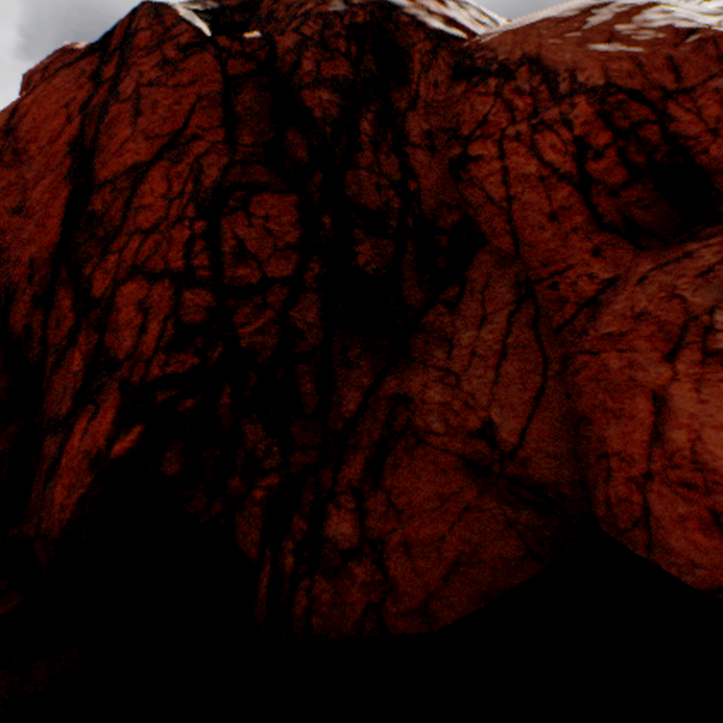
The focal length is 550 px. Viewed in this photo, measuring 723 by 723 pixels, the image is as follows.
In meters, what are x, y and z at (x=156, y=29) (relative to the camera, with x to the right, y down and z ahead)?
(-3.99, -6.47, 10.29)

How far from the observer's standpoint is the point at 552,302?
830cm

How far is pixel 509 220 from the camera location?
8785 mm

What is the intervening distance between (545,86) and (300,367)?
599 cm

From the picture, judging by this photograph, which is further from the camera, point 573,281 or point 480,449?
point 573,281

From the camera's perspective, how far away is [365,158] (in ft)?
30.2

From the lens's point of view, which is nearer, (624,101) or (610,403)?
(610,403)

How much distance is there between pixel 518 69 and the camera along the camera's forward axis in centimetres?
896

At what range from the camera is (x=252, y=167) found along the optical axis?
8.65 m

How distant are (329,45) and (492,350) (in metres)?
6.19

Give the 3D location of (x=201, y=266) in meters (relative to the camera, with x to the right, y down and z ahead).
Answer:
(-2.24, -1.34, 7.61)

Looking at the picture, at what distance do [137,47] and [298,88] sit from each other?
3.76 m

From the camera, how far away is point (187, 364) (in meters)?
7.28

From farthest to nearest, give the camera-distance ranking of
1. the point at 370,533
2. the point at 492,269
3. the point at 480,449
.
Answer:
the point at 492,269 → the point at 480,449 → the point at 370,533

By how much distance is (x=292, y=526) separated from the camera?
22.5 ft

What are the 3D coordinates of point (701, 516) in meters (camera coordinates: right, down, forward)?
(3.47, 1.57, 5.69)

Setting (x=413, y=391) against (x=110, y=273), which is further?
(x=110, y=273)

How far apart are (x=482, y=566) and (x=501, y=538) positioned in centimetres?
43

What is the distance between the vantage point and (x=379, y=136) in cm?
941

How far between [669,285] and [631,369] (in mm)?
1196

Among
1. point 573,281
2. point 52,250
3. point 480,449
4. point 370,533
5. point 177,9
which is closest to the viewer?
point 370,533

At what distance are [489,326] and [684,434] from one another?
308cm

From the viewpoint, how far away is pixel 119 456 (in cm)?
711
